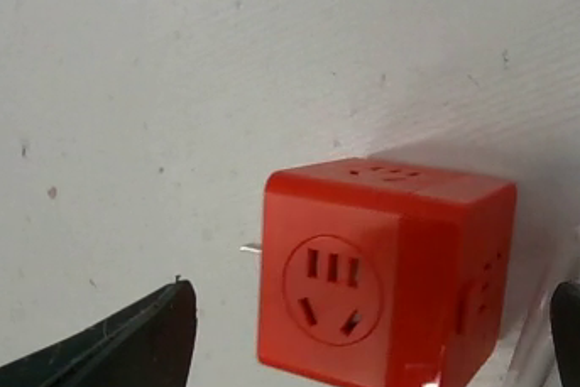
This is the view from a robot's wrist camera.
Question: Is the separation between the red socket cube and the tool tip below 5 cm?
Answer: yep

